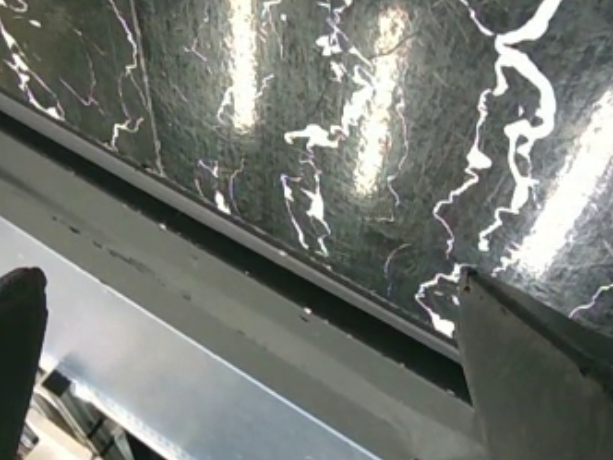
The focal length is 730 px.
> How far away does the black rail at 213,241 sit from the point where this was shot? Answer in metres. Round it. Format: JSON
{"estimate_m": 0.35}
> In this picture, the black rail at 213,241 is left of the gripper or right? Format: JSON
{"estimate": "left"}
